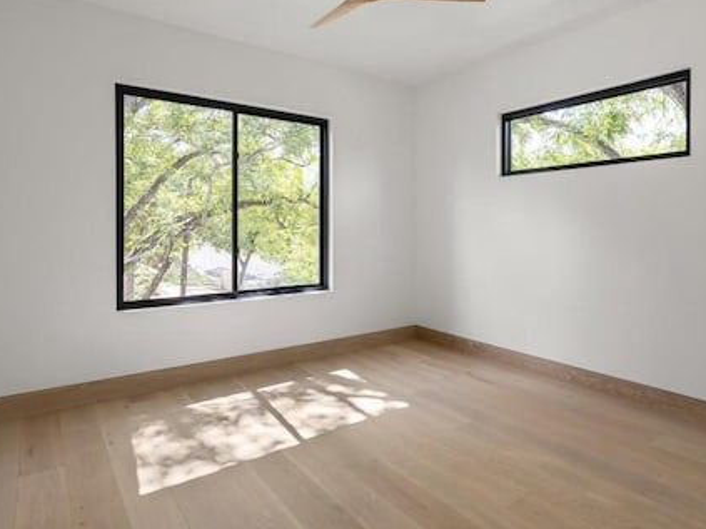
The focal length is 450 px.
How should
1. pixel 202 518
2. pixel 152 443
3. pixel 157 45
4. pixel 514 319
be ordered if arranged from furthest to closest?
1. pixel 514 319
2. pixel 157 45
3. pixel 152 443
4. pixel 202 518

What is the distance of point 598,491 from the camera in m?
2.08

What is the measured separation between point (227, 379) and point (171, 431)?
91 cm

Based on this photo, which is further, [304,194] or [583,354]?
[304,194]

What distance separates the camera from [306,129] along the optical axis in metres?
4.25

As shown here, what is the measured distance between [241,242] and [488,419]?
7.83ft

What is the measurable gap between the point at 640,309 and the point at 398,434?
1.89m

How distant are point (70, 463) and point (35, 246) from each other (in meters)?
1.39

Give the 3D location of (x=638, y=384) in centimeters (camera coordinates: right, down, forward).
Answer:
(198, 82, 311)

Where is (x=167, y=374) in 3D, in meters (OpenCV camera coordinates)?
(-1.35, 0.80, 3.51)

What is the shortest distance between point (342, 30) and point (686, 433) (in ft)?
11.6

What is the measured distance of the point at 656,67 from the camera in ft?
9.41

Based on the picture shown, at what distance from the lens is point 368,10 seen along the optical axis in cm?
309

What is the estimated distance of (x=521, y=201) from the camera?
3.80 metres

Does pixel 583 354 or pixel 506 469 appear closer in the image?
pixel 506 469

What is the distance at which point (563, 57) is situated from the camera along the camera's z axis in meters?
3.40

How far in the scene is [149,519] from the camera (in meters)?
1.98

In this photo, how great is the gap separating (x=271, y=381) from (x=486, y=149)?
274 cm

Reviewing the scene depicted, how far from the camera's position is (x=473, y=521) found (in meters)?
1.90

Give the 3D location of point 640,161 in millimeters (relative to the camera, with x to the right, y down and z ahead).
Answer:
(1998, -722, 3005)

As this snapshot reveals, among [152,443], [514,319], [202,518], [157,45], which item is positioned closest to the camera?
[202,518]

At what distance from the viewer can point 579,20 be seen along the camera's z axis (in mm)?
3155

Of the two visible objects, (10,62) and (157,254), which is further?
(157,254)
